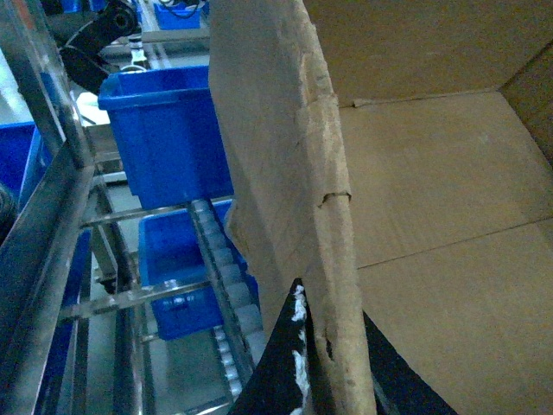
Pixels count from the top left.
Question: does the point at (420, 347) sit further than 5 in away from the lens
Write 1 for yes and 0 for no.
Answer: 1

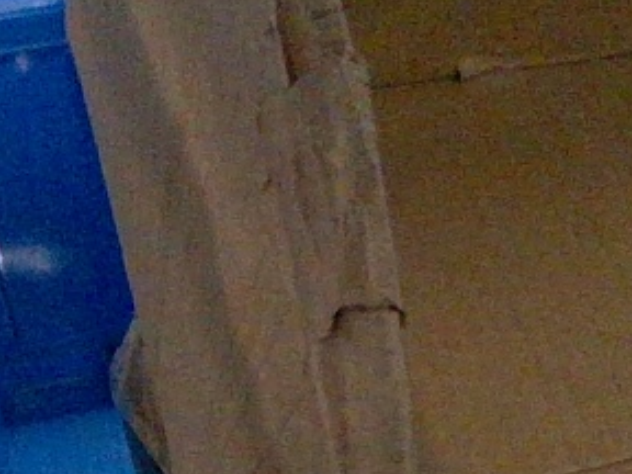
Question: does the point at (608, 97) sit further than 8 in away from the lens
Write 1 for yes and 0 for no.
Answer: 1

